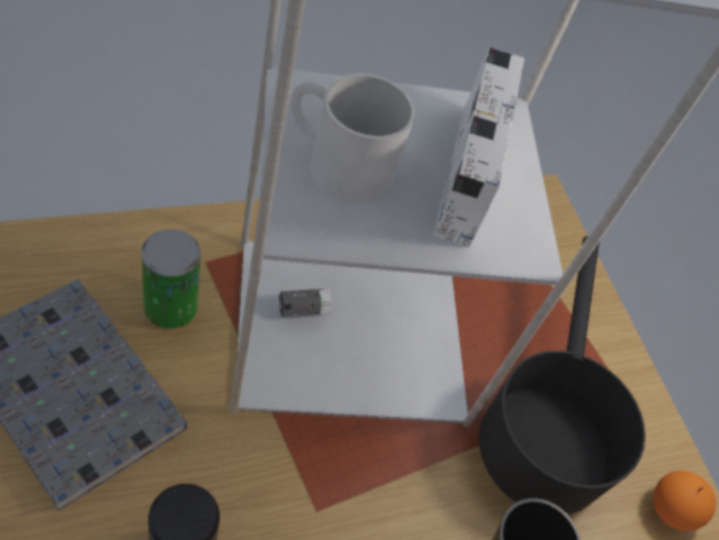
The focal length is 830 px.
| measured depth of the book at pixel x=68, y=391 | 92.0 cm |
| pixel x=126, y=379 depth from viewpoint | 94.1 cm |
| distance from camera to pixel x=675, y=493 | 95.2 cm |
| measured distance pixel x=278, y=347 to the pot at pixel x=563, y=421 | 36.9 cm |
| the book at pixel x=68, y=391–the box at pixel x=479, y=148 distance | 53.0 cm |
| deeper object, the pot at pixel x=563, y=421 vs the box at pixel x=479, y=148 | The pot |
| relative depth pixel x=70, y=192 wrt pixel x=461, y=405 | 96.6 cm |
